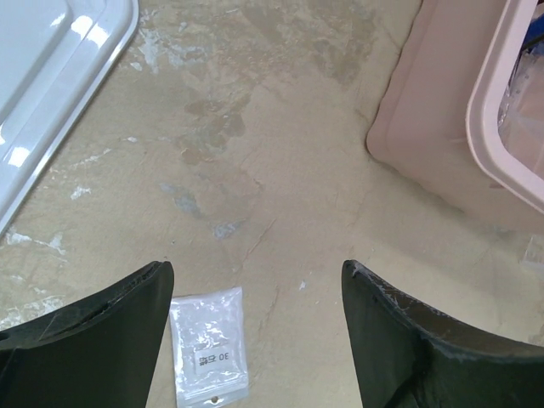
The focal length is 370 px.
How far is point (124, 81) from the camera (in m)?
0.259
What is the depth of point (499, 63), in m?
0.195
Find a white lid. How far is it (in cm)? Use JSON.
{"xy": [13, 59], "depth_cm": 22.9}
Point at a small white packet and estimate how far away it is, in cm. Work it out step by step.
Pixel: (205, 314)
Edge pixels: (174, 351), (244, 346)
Size in pixels = √((244 - 174)² + (351 - 346)²) = 70 px
Real size ≈ 5.6 cm
Depth = focal length · real size / size in pixels = 370 · 5.6 / 70 = 29.6 cm
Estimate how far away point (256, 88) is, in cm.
29.5
